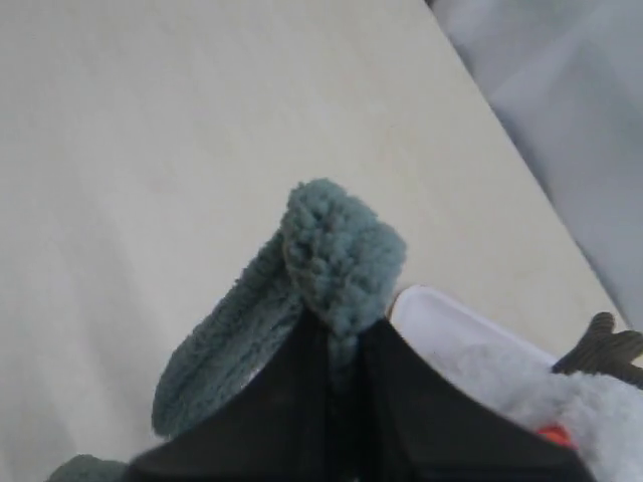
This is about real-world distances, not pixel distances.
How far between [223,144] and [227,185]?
1.48 inches

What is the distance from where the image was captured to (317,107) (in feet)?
1.533

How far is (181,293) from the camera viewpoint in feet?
1.144

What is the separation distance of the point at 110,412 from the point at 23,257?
0.111 meters

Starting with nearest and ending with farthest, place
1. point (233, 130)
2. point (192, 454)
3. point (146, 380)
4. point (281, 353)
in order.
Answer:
point (192, 454) → point (281, 353) → point (146, 380) → point (233, 130)

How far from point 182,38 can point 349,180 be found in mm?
191

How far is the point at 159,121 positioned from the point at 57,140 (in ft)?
0.242

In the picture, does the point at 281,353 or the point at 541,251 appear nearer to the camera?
the point at 281,353

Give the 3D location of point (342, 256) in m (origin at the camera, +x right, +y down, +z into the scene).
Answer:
(0.005, 0.008, 0.113)

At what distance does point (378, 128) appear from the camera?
48.9 centimetres

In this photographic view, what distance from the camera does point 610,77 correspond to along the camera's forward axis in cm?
47.3

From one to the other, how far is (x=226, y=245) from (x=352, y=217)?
27.1 centimetres

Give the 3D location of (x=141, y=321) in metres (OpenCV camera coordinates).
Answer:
(-0.119, 0.067, 0.331)

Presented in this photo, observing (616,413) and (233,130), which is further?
(233,130)

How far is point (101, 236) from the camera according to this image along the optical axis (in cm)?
34.1

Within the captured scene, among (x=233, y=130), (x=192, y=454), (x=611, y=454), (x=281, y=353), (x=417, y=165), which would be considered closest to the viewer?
(x=192, y=454)

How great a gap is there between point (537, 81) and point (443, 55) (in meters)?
0.109

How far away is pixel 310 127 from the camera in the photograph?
45.5cm

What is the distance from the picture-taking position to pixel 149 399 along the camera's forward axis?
316mm

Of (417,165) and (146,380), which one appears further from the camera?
(417,165)

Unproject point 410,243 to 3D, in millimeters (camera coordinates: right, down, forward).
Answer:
(81, 20, 450)

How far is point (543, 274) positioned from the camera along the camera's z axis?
508 mm

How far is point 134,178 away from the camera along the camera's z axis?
0.367m
